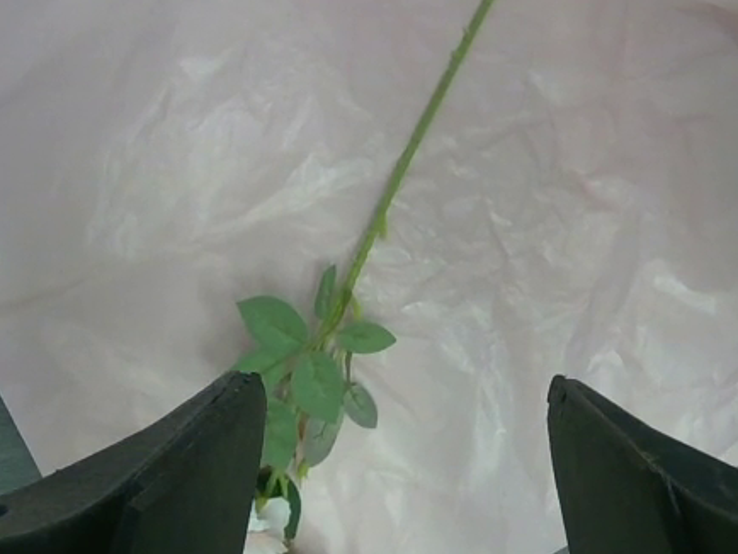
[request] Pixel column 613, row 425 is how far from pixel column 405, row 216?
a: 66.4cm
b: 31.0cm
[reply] b
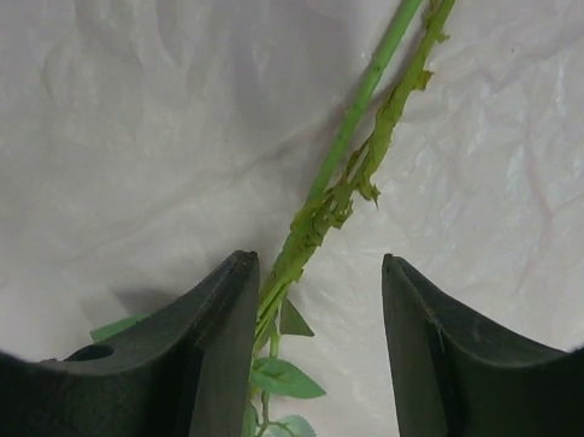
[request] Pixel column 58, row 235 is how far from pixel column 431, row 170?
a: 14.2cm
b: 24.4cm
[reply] a
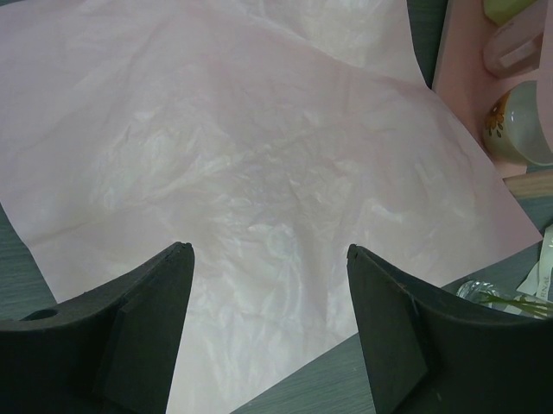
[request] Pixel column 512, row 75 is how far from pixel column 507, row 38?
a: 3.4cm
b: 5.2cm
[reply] b
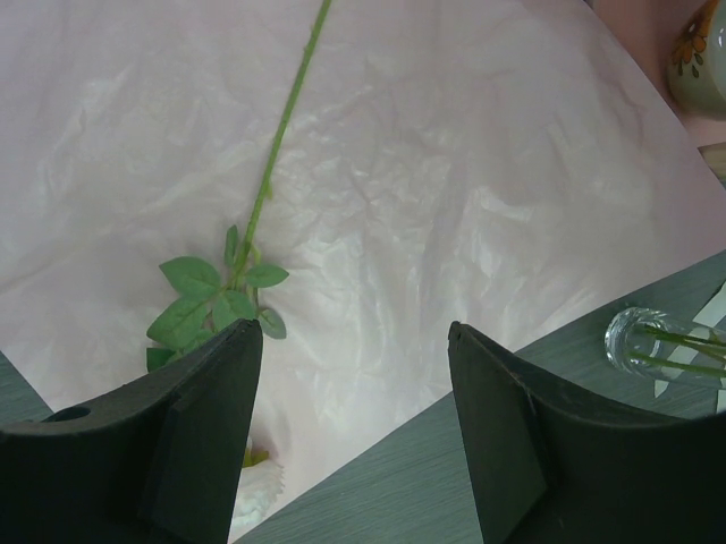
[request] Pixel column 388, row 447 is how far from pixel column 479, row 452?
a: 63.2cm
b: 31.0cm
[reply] b
